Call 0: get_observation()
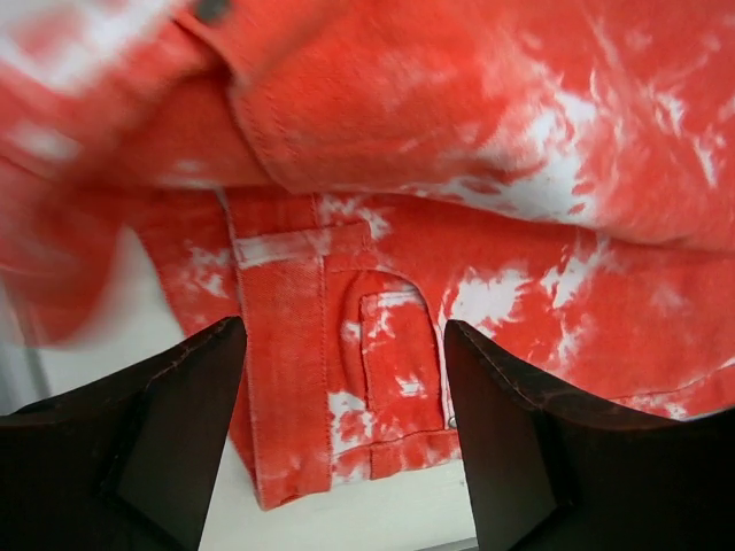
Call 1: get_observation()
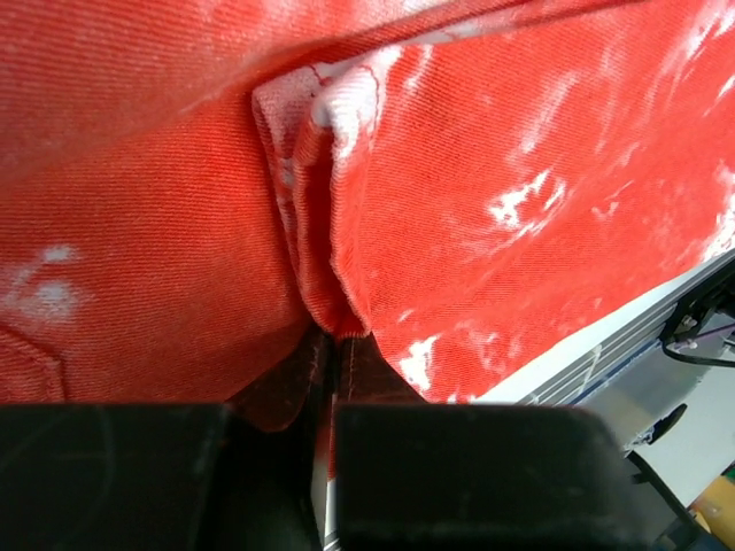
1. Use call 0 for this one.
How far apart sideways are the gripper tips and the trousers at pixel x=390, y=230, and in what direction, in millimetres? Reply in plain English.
Around 20 mm right.
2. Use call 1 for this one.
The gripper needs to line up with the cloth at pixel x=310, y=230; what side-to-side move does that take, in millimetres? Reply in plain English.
My estimate is 7 mm left.
